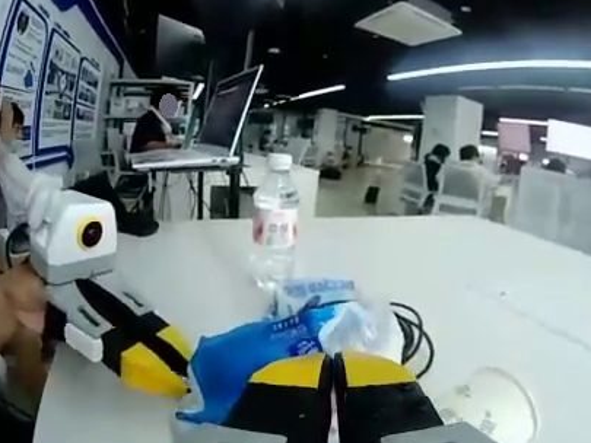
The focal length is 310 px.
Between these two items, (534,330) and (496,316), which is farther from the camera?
(496,316)

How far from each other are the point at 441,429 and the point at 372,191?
490.5 cm

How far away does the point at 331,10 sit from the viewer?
124.26 inches

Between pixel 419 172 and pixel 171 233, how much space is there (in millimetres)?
3385

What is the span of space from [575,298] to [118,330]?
65.4cm

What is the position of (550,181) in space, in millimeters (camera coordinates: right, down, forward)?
(1130, -177, 1028)

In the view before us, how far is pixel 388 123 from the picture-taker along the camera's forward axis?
503.5 cm

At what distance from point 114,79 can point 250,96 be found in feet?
15.727

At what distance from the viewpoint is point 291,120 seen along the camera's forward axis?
17.463 ft

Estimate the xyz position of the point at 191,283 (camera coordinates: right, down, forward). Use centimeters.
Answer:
(-14.5, 8.6, 40.9)

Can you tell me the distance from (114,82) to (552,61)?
6337mm

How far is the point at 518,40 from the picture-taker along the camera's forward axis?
255.0 centimetres

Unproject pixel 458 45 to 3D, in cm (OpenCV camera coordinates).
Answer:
(214.8, -240.1, 326.7)

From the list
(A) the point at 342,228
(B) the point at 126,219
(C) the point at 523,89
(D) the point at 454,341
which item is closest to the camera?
(D) the point at 454,341

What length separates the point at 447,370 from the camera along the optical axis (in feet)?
0.824

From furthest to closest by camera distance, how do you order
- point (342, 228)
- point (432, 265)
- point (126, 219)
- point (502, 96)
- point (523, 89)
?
1. point (502, 96)
2. point (523, 89)
3. point (342, 228)
4. point (126, 219)
5. point (432, 265)

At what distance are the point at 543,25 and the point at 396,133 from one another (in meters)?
3.176

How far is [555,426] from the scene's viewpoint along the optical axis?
0.148 metres

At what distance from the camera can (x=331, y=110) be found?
5172mm

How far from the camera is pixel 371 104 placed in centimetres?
507.3

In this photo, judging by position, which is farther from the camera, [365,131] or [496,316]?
[365,131]

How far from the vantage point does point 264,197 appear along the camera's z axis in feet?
1.261

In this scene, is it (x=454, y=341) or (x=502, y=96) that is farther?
(x=502, y=96)
